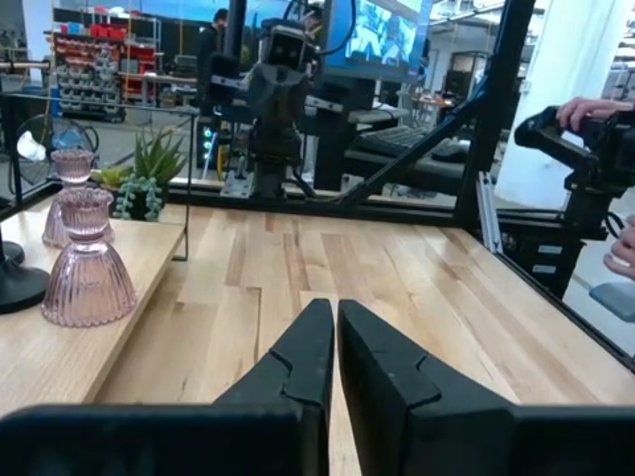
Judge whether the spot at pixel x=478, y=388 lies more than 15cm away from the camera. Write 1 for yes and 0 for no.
0
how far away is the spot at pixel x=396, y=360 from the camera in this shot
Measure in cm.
7.3cm
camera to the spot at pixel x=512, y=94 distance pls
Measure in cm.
74.9cm
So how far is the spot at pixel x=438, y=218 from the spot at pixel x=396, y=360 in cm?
78.6cm
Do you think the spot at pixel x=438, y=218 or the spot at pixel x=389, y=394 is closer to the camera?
The spot at pixel x=389, y=394
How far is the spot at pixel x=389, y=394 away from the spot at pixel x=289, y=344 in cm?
2.0cm
